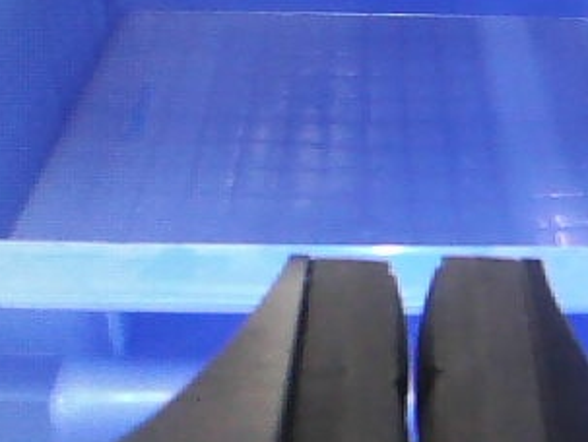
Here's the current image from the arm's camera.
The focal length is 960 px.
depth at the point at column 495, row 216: 412 mm.
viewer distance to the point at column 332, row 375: 94 mm.
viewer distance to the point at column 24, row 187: 421 mm.
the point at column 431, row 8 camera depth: 553 mm.
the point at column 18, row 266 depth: 166 mm.
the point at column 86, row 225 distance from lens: 412 mm.
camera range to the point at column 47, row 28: 437 mm.
